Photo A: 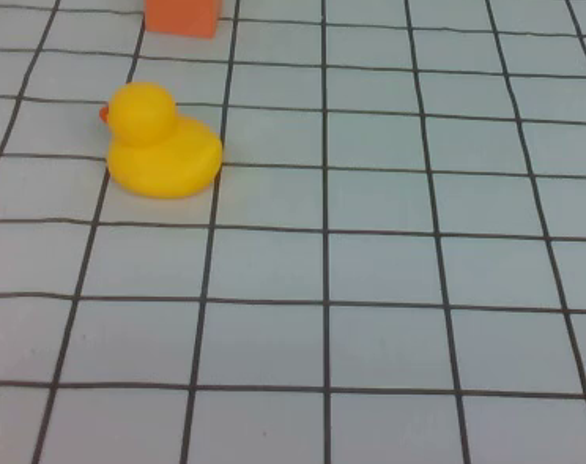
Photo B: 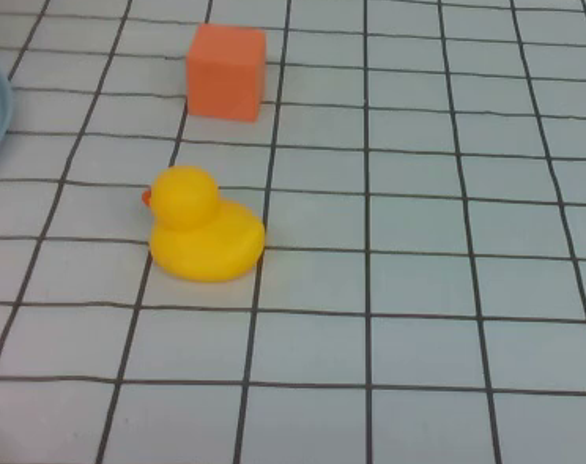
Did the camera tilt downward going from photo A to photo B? No
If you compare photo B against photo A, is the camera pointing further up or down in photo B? Up
